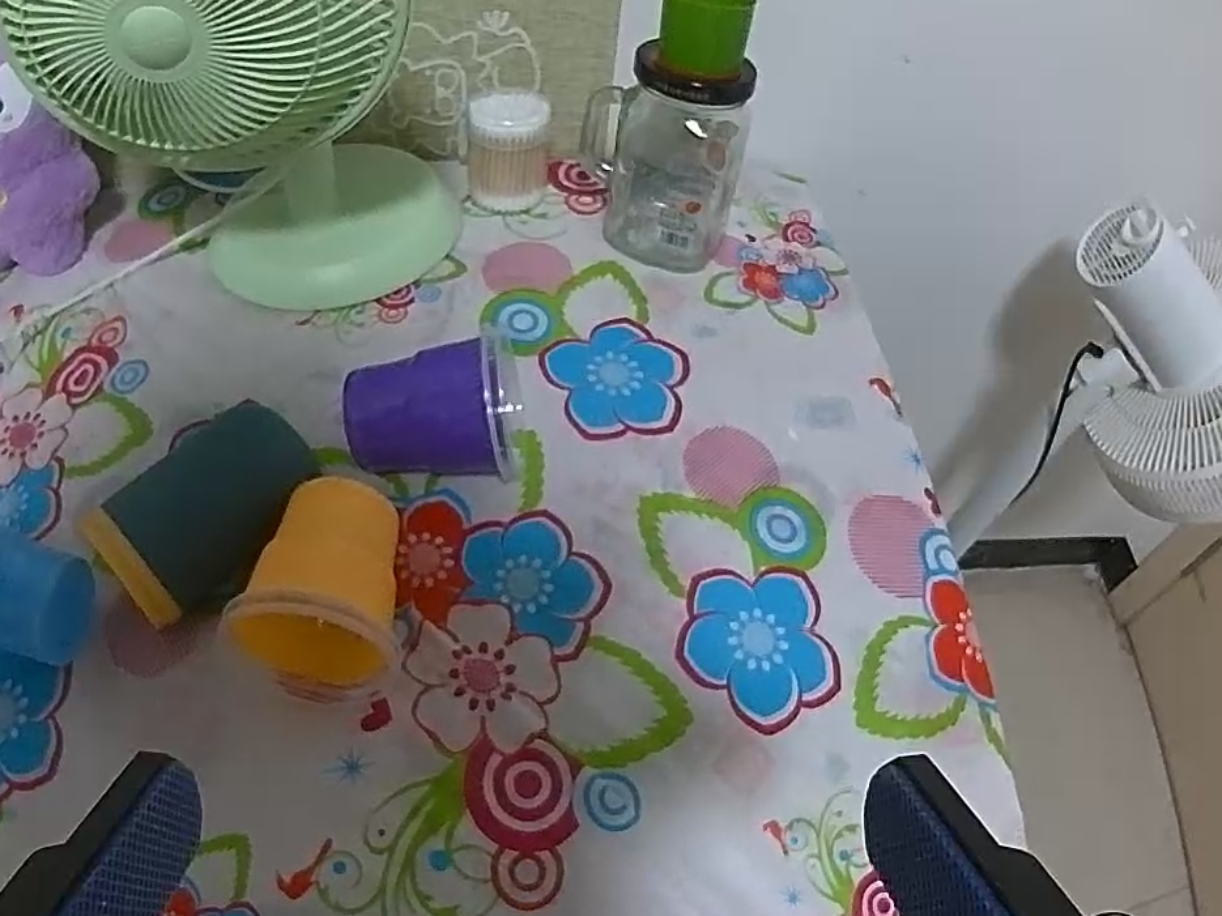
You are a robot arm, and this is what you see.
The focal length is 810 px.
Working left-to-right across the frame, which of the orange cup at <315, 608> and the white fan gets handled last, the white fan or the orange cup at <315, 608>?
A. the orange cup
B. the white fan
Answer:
B
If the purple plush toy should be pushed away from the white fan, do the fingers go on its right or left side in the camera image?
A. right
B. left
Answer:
A
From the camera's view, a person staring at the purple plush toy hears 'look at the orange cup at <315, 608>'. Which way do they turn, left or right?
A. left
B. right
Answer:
B
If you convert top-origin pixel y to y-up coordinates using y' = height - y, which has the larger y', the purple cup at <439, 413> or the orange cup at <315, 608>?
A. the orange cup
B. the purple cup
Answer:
B
